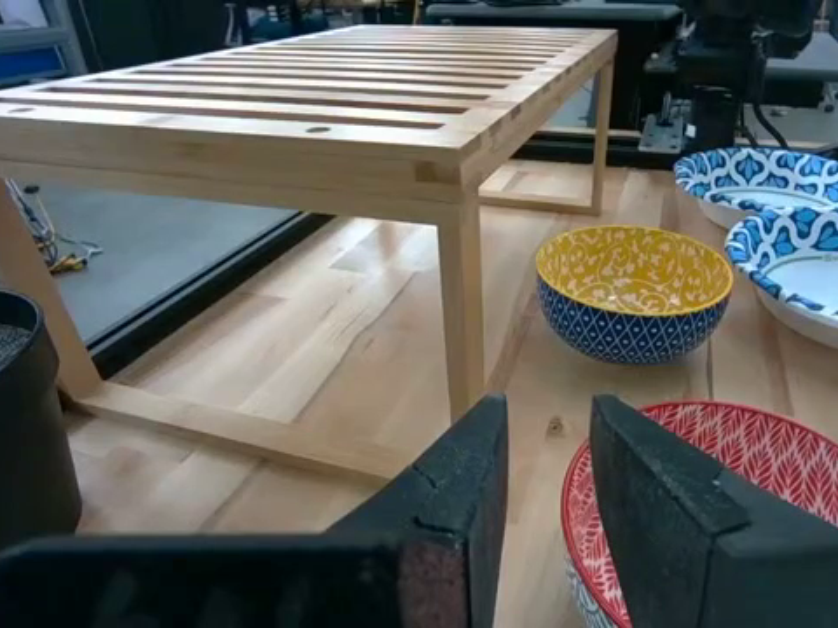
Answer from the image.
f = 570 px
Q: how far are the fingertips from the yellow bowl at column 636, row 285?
311 mm
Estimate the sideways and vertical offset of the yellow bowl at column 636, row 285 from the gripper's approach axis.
right: 87 mm / down: 60 mm
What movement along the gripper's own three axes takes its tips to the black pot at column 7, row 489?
left: 198 mm / down: 79 mm / forward: 82 mm
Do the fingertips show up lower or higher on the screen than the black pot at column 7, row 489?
higher
